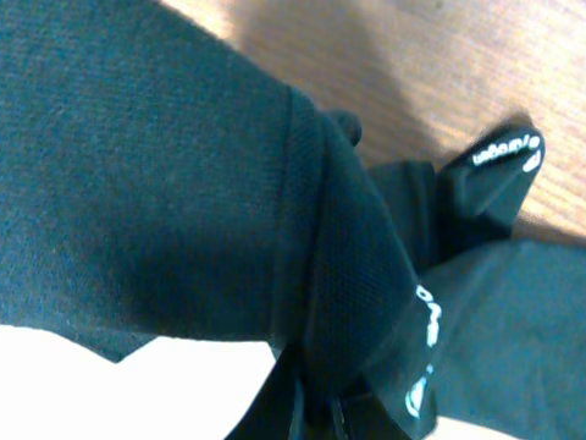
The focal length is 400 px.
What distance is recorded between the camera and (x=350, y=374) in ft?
0.239

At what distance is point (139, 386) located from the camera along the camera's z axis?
0.327 meters

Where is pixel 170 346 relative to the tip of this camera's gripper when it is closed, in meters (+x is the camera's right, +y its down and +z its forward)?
(-0.103, 0.068, 0.230)

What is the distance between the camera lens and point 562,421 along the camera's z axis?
0.313 metres

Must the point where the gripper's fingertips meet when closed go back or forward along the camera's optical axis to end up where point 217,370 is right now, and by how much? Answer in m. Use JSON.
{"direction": "forward", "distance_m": 0.230}

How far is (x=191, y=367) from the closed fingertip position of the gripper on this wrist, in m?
0.261

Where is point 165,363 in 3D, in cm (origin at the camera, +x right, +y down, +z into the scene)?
(-10.2, 11.6, 32.6)

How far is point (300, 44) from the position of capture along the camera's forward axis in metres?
0.316

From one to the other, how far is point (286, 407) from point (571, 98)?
0.369 meters

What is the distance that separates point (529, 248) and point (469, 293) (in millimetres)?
63

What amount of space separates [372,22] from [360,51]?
0.084ft

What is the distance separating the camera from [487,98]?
1.036 feet

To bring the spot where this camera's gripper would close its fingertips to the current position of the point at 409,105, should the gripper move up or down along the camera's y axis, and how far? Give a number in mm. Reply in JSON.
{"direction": "up", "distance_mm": 127}

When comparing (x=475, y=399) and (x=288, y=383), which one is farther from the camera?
(x=475, y=399)

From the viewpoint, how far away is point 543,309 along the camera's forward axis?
31.2 centimetres

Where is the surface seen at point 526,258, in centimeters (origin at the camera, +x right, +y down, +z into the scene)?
(19.1, 3.1, 31.1)

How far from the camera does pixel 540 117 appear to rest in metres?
0.316

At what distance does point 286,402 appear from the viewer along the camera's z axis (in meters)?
0.064

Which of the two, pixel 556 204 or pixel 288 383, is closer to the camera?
pixel 288 383

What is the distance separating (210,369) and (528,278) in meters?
0.269

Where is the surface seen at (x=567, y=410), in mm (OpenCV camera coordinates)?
(228, 158, 313)

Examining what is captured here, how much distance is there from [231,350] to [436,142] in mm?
237

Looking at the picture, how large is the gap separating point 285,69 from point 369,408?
0.973ft

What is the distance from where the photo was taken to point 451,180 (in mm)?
307
